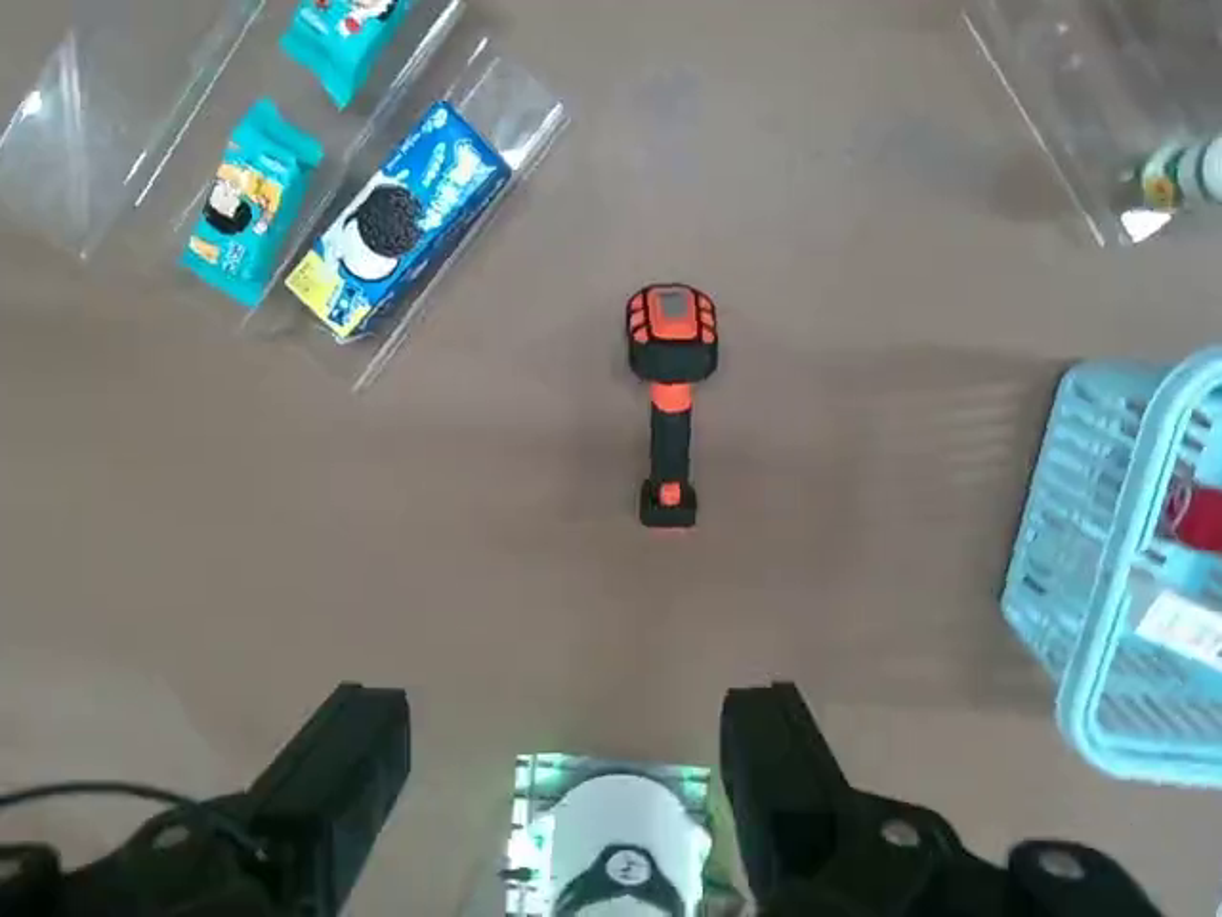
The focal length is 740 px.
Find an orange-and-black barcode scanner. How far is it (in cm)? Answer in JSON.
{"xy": [673, 316], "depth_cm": 57.1}
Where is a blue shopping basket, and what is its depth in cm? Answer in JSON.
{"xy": [1135, 428], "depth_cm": 51.7}
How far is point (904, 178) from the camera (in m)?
0.600
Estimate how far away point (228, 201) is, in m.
0.486
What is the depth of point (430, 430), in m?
0.661
